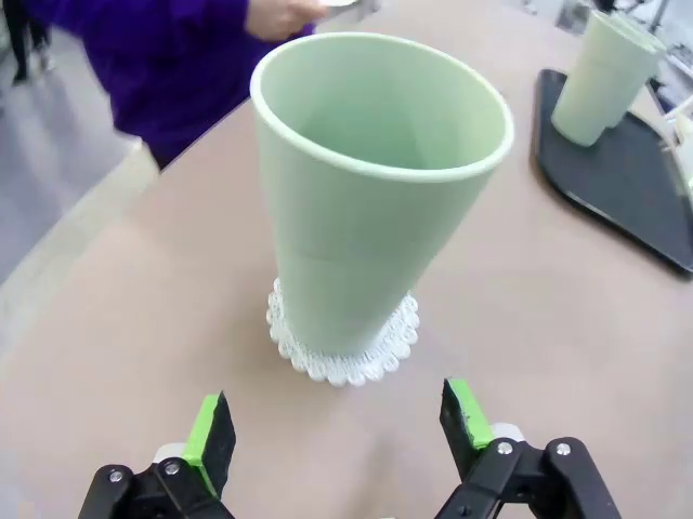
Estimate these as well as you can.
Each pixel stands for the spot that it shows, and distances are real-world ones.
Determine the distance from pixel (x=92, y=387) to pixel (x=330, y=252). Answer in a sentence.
A string stretched from pixel (x=92, y=387) to pixel (x=330, y=252) would measure 0.182 metres.
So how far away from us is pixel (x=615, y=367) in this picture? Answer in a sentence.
From where the picture was taken, pixel (x=615, y=367) is about 0.248 metres away.
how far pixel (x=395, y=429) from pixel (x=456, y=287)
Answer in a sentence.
The direct distance between pixel (x=395, y=429) and pixel (x=456, y=287) works out to 0.111 metres.
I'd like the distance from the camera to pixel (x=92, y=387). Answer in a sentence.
The z-distance from the camera to pixel (x=92, y=387) is 0.198 metres.
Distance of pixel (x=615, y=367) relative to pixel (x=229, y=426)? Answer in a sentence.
The estimated distance from pixel (x=615, y=367) to pixel (x=229, y=426) is 0.283 metres.
